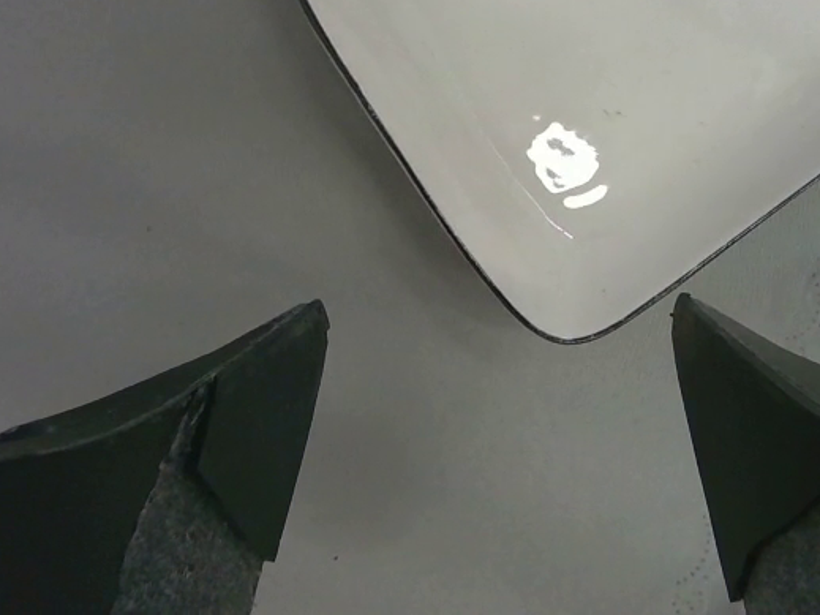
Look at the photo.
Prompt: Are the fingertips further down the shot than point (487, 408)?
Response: no

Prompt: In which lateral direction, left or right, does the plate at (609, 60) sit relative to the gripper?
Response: right

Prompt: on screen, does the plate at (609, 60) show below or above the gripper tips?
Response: above

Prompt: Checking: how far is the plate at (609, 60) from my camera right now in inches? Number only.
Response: 8.3

